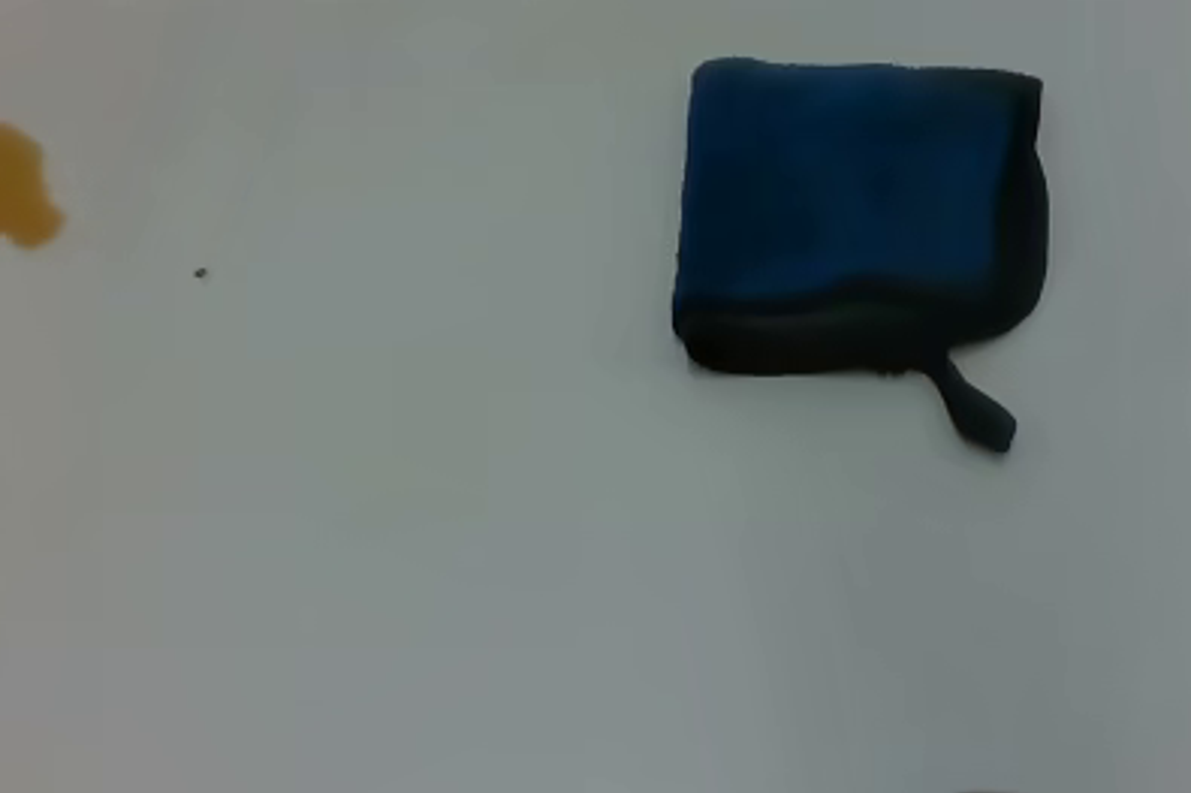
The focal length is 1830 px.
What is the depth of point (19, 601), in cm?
53.4
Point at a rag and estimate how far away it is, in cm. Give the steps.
Location: (860, 212)
Edges: (680, 236), (1044, 266)
Span in pixels = √((1044 − 680)² + (266 − 236)²) = 365 px
Real span ≈ 11.2 cm
Distance = focal length × real span ÷ span in pixels = 1830 × 11.2 ÷ 365 = 56.2 cm
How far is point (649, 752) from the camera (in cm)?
50.0
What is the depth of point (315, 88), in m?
0.631
